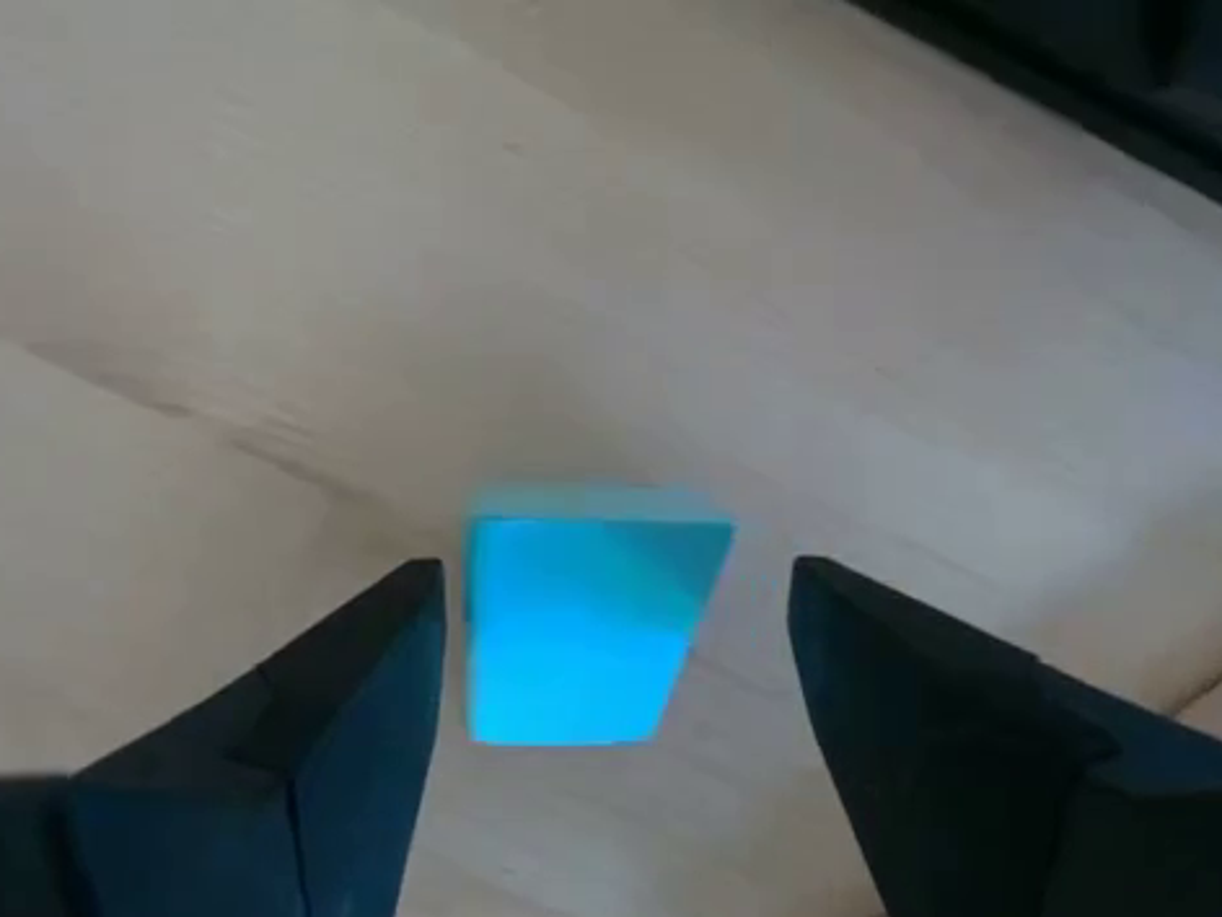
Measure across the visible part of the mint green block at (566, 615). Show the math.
Physical size ≈ 2.9 cm
Opposite edges: (467, 615), (702, 615)
Size in the image = 702 − 467 = 235 px
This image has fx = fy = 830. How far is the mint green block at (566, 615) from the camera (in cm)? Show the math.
Depth = focal length × physical size ÷ size in the image = 830 × 2.9 ÷ 235 = 10.2 cm
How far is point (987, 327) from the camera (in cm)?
12.1
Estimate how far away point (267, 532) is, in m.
0.120
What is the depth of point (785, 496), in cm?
12.2
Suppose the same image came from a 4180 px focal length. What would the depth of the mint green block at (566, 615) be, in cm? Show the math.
Depth = focal length × physical size ÷ size in the image = 4180 × 2.9 ÷ 235 = 51.6 cm
